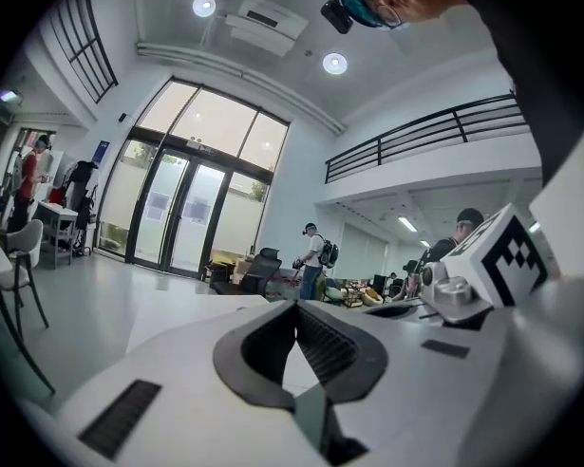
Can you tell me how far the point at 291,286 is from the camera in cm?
250.8

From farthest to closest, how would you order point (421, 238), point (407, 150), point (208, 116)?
point (421, 238) → point (208, 116) → point (407, 150)

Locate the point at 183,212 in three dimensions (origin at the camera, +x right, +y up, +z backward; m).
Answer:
(-2.162, 0.417, -2.460)

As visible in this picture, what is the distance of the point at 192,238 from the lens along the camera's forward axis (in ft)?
8.408

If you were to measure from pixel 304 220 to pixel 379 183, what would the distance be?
6.044 ft

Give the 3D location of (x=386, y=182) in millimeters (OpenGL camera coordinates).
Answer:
(1559, 841, -2041)

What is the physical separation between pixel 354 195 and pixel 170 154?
12.776 ft

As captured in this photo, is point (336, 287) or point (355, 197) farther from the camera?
point (336, 287)

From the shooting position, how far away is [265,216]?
3003 mm

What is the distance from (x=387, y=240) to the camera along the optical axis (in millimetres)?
5462

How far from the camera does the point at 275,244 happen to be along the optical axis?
3.097 meters

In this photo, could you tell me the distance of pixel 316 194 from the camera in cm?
359.8

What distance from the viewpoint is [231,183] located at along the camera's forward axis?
9.548ft

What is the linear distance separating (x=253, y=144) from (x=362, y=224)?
4130 mm

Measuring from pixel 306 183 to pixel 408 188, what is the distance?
2.272 metres

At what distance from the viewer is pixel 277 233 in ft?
10.236

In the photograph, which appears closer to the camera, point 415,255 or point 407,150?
point 407,150

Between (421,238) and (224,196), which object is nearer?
(224,196)

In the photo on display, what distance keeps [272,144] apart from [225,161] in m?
1.288

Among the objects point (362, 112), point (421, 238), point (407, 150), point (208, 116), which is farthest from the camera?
point (421, 238)

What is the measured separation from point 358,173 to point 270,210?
199.2cm

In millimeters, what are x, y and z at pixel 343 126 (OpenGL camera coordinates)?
(1483, 3111, -3435)

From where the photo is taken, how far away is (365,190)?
2.394 meters
